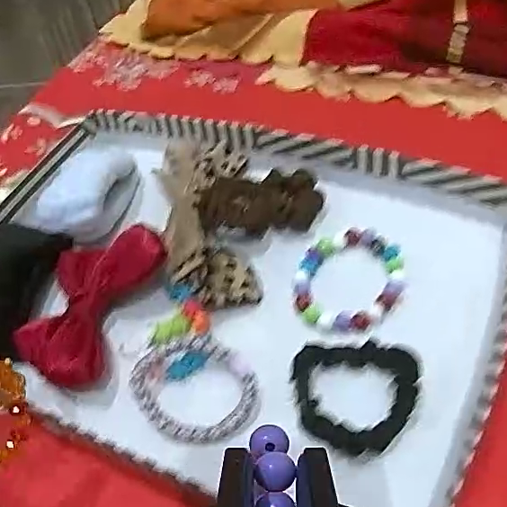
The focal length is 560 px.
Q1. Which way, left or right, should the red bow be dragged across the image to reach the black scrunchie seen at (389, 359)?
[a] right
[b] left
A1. [a] right

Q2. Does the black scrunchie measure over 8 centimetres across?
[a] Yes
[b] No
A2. [b] No

